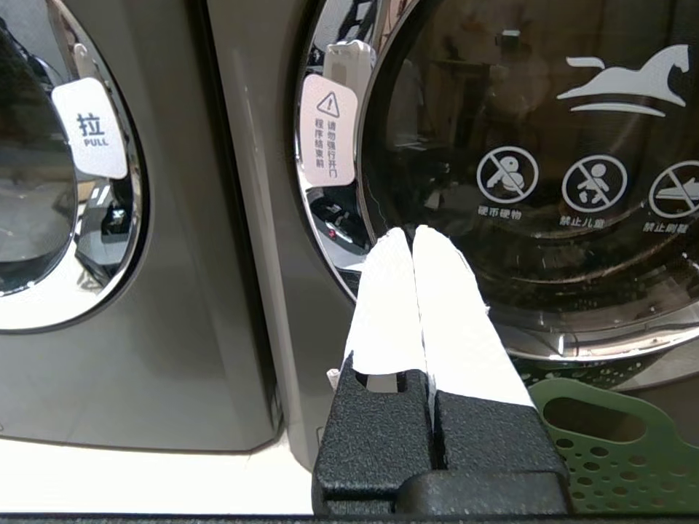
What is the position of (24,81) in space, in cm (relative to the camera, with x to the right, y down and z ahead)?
(-30.6, -17.0, 46.1)

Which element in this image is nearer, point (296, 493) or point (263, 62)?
point (263, 62)

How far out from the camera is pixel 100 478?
807 mm

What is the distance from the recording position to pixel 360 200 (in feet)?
1.460

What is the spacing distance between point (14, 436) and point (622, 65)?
103.9 cm

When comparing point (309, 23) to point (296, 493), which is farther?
point (296, 493)

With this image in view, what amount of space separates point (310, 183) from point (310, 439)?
1.462 ft

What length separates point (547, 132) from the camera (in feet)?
1.271

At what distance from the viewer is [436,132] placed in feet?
1.331

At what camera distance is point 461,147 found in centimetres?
41.0

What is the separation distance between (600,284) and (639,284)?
0.124 feet

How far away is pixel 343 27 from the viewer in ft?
1.194

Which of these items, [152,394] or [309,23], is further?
[152,394]

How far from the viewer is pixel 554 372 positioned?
0.502m

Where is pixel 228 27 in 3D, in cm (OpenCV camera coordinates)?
(-9.9, -19.4, 39.6)

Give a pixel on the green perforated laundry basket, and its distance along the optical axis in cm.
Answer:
(632, 466), 50.8 cm

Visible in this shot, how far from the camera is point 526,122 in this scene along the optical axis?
0.387 meters

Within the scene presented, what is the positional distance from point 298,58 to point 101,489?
76.9cm
